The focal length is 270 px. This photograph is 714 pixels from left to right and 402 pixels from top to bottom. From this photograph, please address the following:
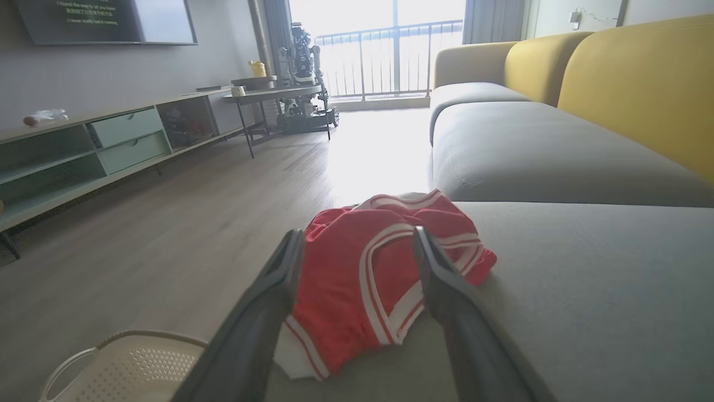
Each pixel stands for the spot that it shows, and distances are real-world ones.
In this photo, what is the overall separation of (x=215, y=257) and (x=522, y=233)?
3.469 ft

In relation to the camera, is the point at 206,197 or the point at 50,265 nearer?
the point at 50,265

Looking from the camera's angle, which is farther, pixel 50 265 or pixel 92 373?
pixel 50 265

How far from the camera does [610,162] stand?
0.612 metres

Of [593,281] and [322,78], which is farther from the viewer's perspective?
[322,78]

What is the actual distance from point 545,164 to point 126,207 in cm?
204.1

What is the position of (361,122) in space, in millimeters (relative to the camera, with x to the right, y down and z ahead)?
(66, -763, 2963)

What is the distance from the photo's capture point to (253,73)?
2789mm

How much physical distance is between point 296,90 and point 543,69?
64.84 inches

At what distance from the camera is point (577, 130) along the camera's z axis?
0.833m

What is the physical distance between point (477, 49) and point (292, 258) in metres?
2.793

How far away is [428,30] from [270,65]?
188.7 cm

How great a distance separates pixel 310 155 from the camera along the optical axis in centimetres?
211.4

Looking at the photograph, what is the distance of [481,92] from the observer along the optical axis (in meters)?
1.752

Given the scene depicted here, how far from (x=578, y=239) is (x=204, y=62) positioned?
116.21 inches

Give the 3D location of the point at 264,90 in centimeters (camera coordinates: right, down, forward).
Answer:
(-83.4, -94.5, 251.5)

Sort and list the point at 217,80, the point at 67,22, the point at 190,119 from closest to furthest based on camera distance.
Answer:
the point at 67,22
the point at 190,119
the point at 217,80

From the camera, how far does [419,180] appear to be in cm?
150.8

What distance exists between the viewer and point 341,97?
12.449 feet

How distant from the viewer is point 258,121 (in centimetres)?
288.2

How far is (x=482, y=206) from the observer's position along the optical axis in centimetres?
45.0

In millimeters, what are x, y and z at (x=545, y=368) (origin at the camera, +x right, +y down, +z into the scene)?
(152, 141, 210)

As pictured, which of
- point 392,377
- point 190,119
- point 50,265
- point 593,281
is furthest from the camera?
point 190,119
